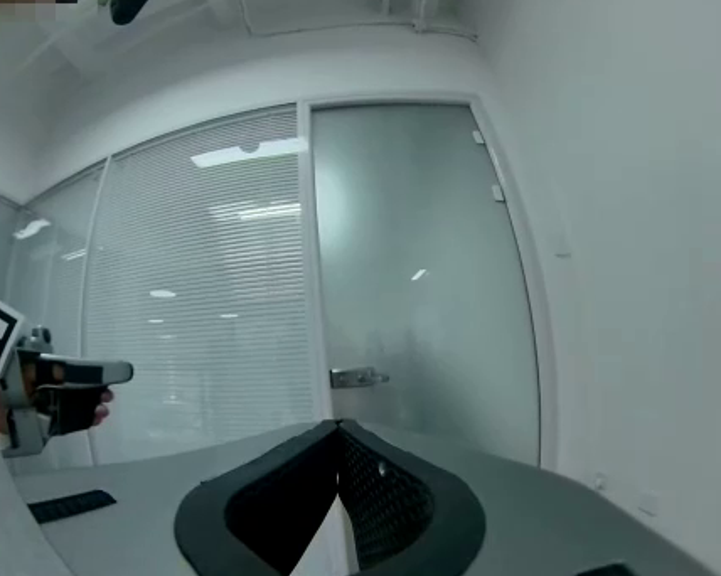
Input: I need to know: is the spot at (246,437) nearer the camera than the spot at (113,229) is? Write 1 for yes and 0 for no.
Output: 1
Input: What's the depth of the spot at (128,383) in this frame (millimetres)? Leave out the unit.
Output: 816
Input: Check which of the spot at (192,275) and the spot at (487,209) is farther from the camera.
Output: spot at (487,209)
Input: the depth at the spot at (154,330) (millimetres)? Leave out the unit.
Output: 877
